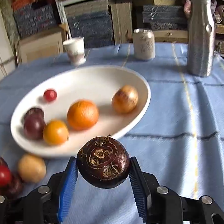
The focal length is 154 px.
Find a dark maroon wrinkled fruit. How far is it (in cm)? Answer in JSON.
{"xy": [103, 161], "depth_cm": 10.6}
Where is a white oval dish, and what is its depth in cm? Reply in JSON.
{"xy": [98, 76], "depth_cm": 34.6}
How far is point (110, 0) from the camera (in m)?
1.034
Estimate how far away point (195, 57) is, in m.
0.302
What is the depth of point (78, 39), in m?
0.472
